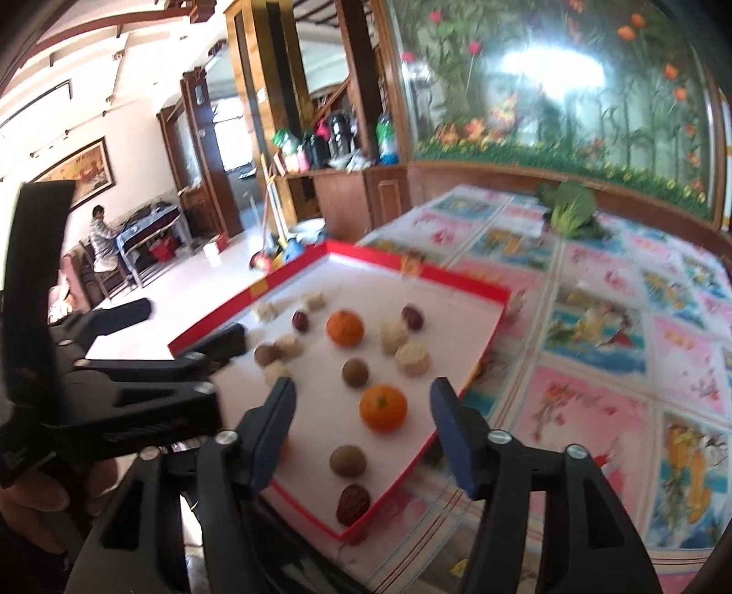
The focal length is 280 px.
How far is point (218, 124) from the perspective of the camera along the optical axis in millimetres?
3116

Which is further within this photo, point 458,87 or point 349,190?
point 349,190

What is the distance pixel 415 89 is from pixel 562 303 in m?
1.471

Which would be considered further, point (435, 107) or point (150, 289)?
point (150, 289)

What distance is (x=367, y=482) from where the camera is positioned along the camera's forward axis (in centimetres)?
15.4

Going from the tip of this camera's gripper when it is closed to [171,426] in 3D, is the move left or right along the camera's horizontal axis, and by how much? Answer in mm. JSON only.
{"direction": "left", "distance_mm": 72}

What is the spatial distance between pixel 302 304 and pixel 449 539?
0.272 m

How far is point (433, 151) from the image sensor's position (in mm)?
1306

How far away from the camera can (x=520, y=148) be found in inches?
40.58

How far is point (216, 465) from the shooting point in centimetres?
6.0

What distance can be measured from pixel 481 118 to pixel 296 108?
4.700 feet

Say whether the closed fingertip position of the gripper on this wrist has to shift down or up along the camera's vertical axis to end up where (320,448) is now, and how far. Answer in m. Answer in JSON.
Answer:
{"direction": "down", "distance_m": 0.060}

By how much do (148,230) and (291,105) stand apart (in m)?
2.324

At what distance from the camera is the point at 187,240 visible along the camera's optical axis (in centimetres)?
314.6

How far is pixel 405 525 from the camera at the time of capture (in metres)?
0.128

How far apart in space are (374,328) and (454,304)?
0.091 meters

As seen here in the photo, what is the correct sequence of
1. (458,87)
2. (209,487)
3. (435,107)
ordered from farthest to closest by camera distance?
(435,107)
(458,87)
(209,487)

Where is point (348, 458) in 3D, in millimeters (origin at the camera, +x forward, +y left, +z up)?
(157, 9, -93)

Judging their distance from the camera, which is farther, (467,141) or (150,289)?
(150,289)

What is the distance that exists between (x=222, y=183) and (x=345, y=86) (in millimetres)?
2270

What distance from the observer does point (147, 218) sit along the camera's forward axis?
8.695ft

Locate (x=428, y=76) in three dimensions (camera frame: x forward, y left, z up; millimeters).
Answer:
(1066, -339, 1206)

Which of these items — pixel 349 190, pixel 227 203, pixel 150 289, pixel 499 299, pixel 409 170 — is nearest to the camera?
pixel 499 299

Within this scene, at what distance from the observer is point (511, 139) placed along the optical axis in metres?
1.024

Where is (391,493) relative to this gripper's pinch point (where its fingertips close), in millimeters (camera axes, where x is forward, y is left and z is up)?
(5, -15, -68)

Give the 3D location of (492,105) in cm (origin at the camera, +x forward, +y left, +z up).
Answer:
(97.6, -61.3, 96.6)

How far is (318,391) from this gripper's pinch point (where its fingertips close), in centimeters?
10.1
